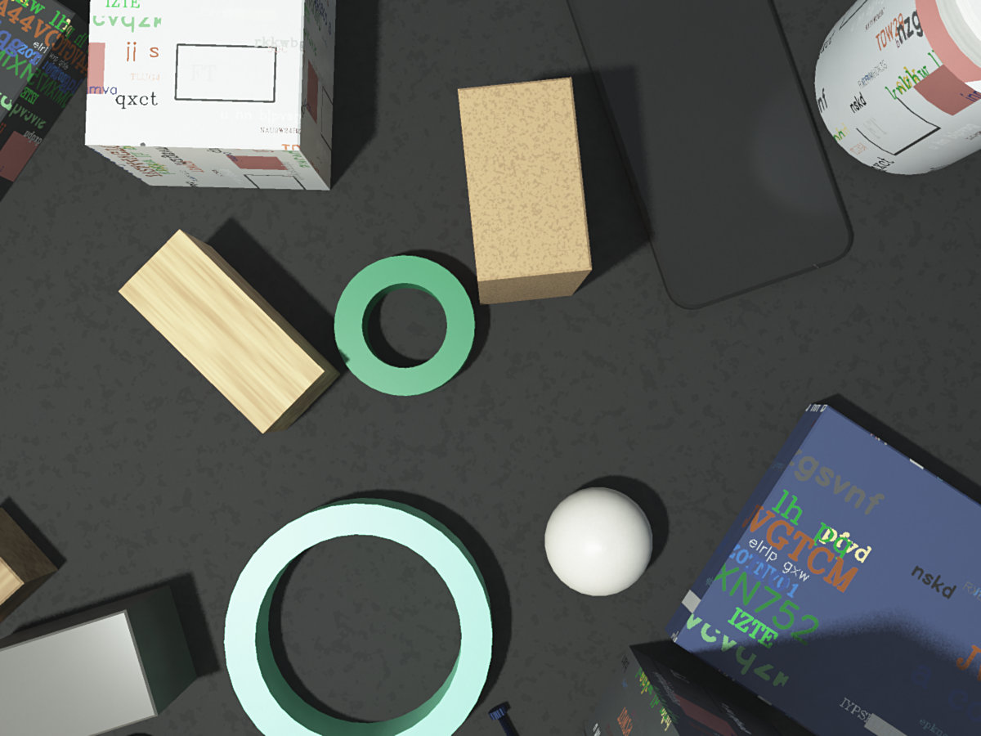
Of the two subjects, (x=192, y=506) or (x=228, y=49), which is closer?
(x=228, y=49)

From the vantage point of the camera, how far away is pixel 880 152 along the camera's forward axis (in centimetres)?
40.6

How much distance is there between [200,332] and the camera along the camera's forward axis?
1.265 ft

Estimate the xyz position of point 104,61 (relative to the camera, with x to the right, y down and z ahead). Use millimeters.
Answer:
(-127, -101, 360)

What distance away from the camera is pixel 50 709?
0.373 m

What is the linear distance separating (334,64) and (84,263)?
126 mm

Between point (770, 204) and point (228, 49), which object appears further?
point (770, 204)

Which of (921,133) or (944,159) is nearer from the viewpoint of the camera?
(921,133)

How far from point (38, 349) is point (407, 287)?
0.147m

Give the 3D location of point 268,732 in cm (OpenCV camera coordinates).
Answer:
(-8.1, 13.3, 40.0)

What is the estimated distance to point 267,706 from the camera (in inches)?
15.77

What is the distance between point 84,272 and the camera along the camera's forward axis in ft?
1.408

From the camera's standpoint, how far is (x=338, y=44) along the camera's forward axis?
432mm

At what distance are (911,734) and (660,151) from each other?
0.236 m

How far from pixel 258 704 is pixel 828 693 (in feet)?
0.685

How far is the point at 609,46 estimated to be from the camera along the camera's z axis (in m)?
0.424

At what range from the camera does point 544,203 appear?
0.342 m
